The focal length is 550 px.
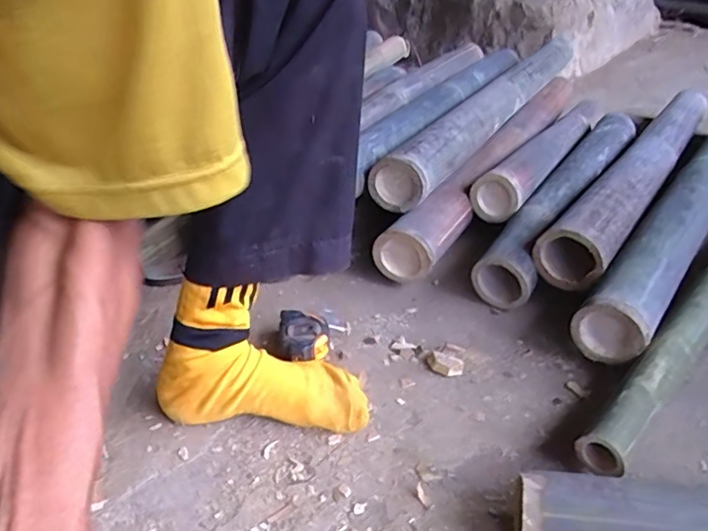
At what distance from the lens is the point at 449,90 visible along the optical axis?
1057 mm

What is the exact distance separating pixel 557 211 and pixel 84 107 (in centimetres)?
64.6

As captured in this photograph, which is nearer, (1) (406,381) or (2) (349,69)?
(2) (349,69)

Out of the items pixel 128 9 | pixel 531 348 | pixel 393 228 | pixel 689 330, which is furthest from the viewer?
pixel 393 228

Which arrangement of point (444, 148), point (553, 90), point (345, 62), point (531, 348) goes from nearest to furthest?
point (345, 62), point (531, 348), point (444, 148), point (553, 90)

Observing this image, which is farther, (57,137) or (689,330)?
(689,330)

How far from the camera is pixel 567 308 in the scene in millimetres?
655

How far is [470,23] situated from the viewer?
1.648 m

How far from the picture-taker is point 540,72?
1173 mm

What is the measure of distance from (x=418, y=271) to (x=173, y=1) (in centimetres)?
53.5

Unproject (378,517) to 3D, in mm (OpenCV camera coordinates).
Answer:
(21, 214, 472)

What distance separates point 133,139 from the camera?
0.866 ft

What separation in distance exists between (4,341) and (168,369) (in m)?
0.267

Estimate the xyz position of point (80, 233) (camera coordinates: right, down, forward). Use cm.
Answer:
(-14.6, -1.7, 30.1)

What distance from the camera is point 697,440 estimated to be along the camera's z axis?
49.7 centimetres

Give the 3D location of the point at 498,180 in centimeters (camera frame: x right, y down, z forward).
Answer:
(20.4, -12.0, 77.8)

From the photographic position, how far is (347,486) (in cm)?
50.3

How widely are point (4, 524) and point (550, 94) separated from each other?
1.289 meters

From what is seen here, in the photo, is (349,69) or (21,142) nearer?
(21,142)

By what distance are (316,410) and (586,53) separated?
1.600m

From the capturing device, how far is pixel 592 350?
0.575 m

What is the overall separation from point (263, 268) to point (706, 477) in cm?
42.5

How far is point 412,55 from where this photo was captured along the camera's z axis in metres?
1.771
